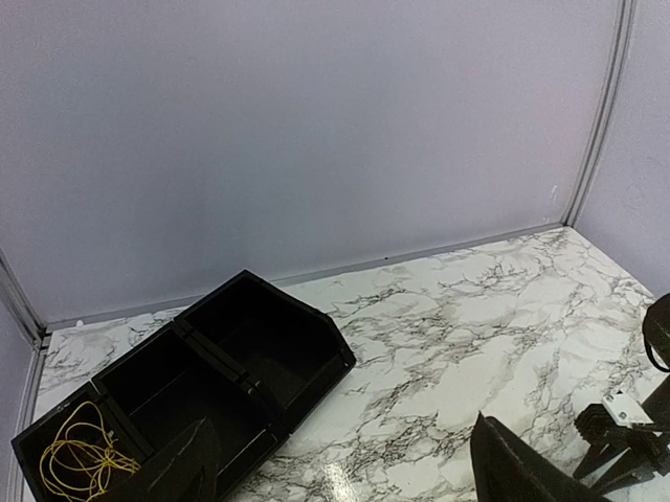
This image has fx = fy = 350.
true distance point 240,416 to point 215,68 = 408 millimeters
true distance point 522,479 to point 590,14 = 823 millimeters
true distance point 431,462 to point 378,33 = 525 millimeters
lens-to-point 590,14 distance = 471 millimeters
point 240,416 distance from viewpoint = 358 millimeters
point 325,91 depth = 431 millimeters
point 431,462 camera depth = 326 millimeters
